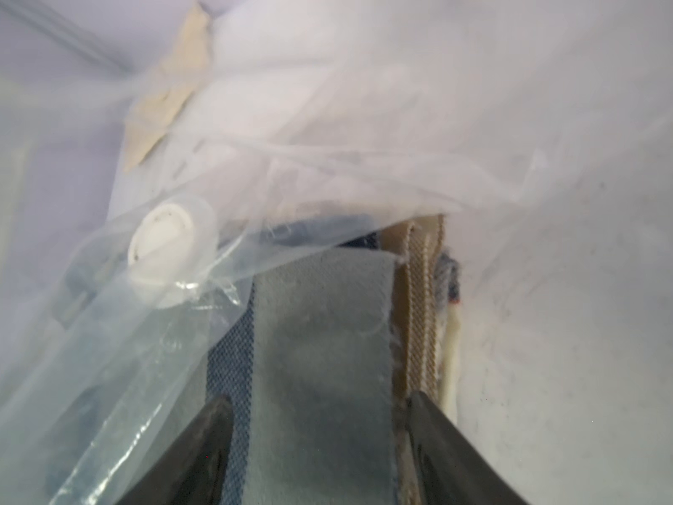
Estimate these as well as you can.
Q: For this photo, is point column 506, row 38 or point column 517, row 331 closer to the camera?
[A] point column 506, row 38 [B] point column 517, row 331
A: B
Q: Would you say point column 621, row 264 sits under 3.1in away from the camera?
[A] No [B] Yes
A: A
Q: camera to point column 241, row 63 distance pls
[A] 28.1in [B] 56.5in [C] 13.9in [D] 113.9in
A: C
Q: Point column 539, row 234 or point column 137, row 91, which one's closer?
[A] point column 539, row 234 [B] point column 137, row 91
A: A
